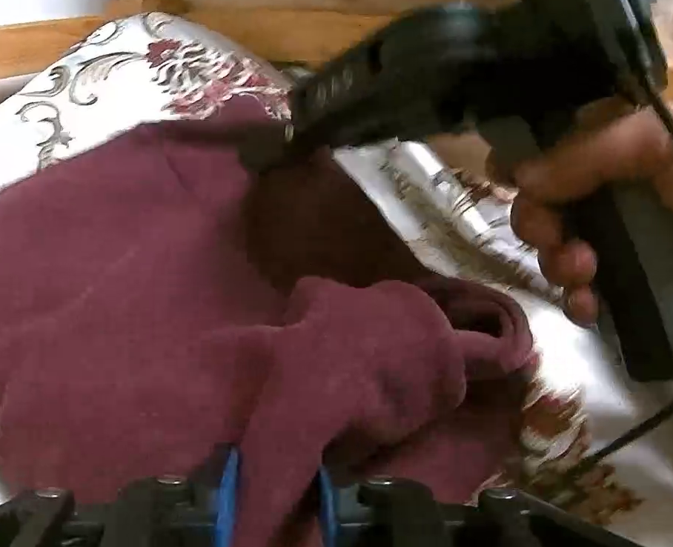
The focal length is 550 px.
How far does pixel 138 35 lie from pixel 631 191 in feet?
1.415

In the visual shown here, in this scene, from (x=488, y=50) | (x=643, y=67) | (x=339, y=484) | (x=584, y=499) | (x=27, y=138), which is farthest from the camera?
(x=27, y=138)

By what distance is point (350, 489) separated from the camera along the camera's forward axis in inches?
4.11

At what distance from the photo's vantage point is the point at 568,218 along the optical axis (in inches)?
7.21

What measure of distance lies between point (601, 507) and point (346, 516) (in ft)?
0.551

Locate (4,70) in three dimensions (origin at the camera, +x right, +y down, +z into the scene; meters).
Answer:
(-0.315, -0.207, 0.447)

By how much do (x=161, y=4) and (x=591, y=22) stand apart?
1.897ft

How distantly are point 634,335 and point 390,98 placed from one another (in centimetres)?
11.2

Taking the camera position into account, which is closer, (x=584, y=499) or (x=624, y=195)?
(x=624, y=195)

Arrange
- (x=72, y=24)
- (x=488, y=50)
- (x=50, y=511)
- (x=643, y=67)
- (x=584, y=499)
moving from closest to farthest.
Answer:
(x=50, y=511) < (x=643, y=67) < (x=488, y=50) < (x=584, y=499) < (x=72, y=24)

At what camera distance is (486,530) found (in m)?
0.085

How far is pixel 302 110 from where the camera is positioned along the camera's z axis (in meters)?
0.197

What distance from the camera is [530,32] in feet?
0.480

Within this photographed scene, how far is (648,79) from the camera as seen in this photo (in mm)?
133

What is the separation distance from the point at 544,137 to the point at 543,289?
14.5 cm

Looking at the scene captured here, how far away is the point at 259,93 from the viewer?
1.487ft

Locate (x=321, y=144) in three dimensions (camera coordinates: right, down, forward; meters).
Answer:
(-0.005, -0.050, 0.212)

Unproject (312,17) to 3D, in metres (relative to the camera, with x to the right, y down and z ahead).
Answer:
(-0.019, -0.256, 0.515)

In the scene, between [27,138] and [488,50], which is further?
[27,138]

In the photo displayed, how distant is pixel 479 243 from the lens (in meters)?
0.350

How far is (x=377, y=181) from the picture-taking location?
455mm

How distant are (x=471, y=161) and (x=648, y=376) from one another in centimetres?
37.2

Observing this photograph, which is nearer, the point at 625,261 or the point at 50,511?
the point at 50,511
